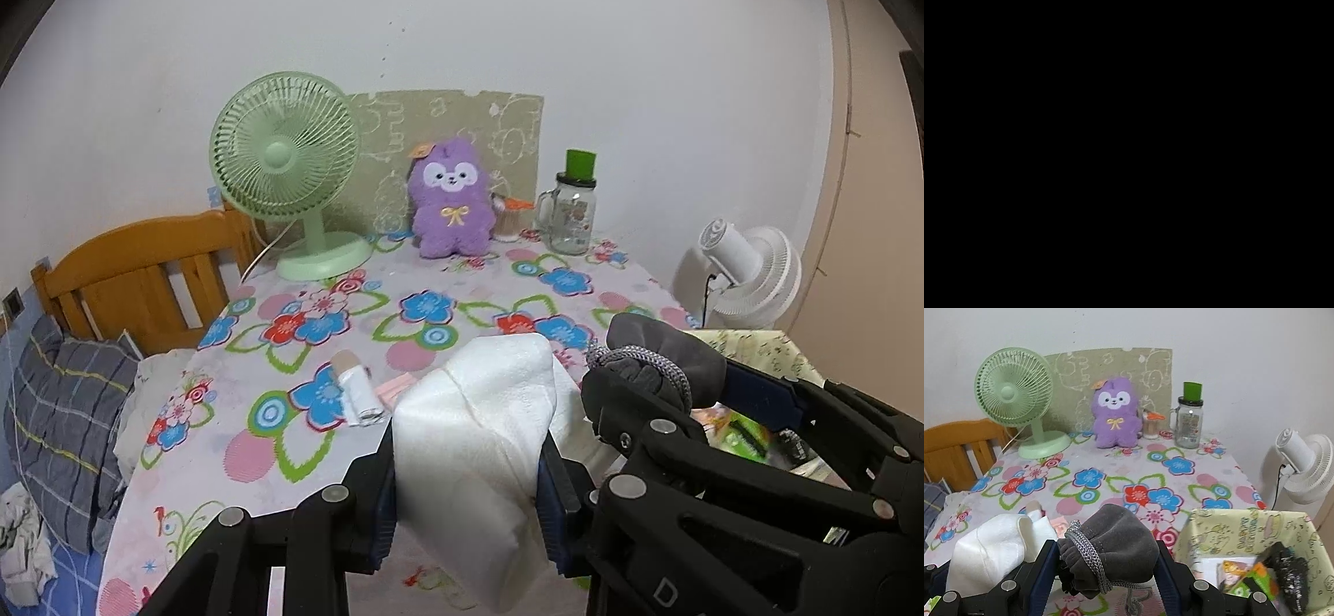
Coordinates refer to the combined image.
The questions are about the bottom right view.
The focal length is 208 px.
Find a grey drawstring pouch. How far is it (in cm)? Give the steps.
Pixel: (1116, 548)
Edges: (1059, 560), (1154, 538)
Apparent span = sqrt((1154 - 1059)^2 + (560 - 538)^2) = 98 px
Physical span: about 5.2 cm
Distance = focal length * physical span / apparent span = 208 * 5.2 / 98 = 11.0 cm
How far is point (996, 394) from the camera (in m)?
0.413
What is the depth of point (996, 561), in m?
0.112
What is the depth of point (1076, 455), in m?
0.561
